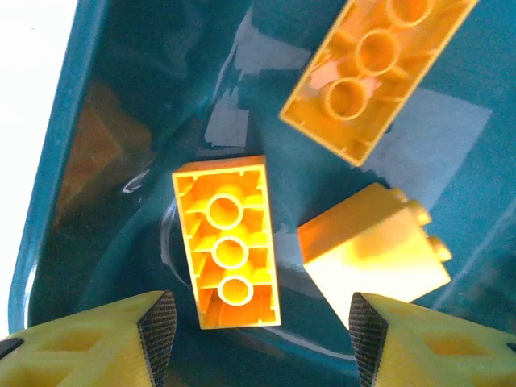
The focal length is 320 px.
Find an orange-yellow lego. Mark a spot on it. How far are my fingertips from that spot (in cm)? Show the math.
Where the fingertips would meet: pixel (262, 308), depth: about 9.3 cm
Orange-yellow lego: pixel (382, 44), depth: about 9.5 cm
Ahead = object depth - fingertip depth = 9.5 - 9.3 = 0.2 cm
Right of the fingertips: about 3.7 cm
Down from the fingertips: about -7.9 cm
Straight-line distance = sqrt(ahead^2 + right^2 + down^2) = sqrt(0.2^2 + 3.7^2 + (-7.9)^2) = 8.7 cm
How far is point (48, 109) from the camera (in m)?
0.127
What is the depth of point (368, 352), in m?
0.082
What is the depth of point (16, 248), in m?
0.146
